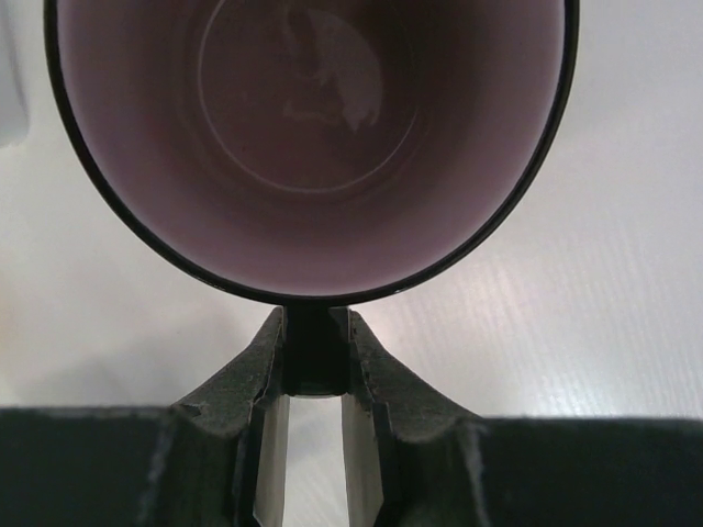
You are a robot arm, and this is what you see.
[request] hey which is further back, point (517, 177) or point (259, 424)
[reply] point (517, 177)
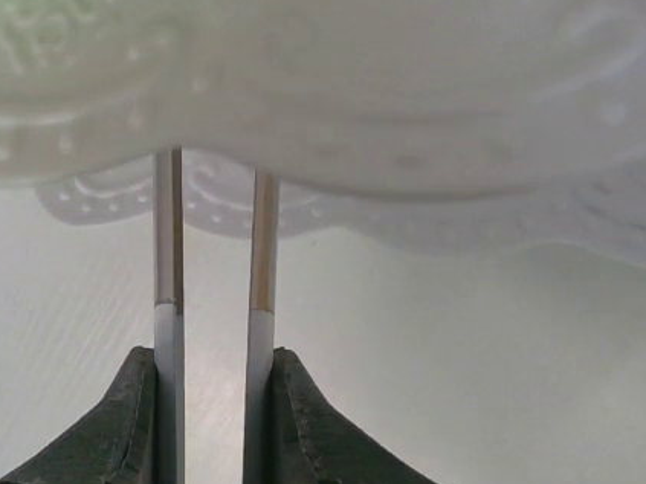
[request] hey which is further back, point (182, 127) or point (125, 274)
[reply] point (125, 274)
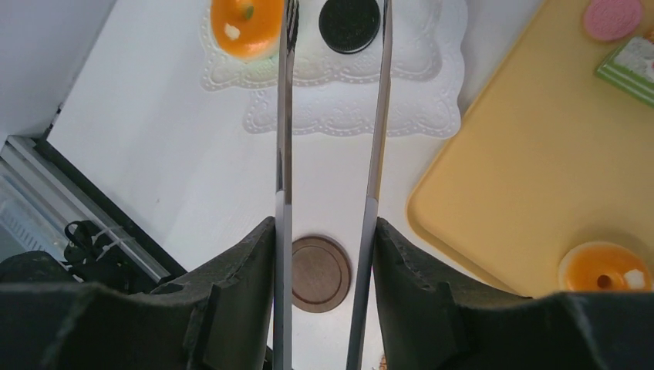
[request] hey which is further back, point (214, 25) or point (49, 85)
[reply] point (49, 85)
